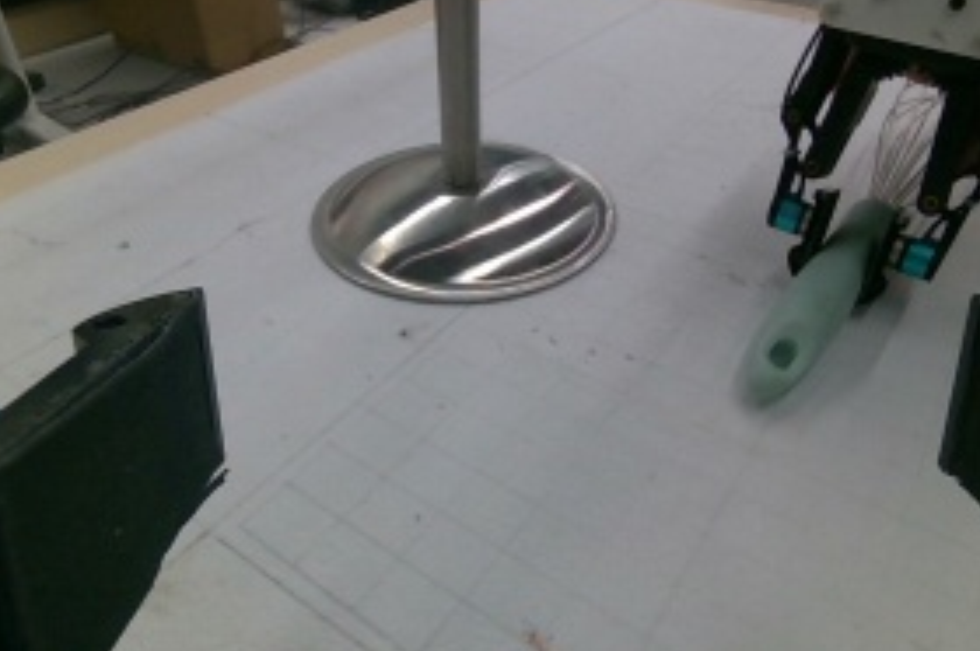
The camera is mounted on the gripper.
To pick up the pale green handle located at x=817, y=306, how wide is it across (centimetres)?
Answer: About 2.4 centimetres.
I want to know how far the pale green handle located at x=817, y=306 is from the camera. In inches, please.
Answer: About 11.0 inches.
